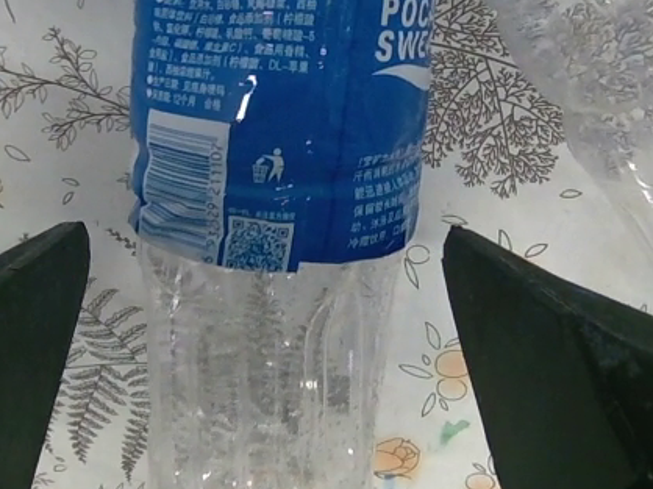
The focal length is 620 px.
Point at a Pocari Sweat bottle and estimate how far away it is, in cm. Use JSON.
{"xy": [286, 5], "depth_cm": 11.3}
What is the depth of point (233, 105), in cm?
11.8
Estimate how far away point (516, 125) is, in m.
0.166
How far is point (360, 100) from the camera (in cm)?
11.9
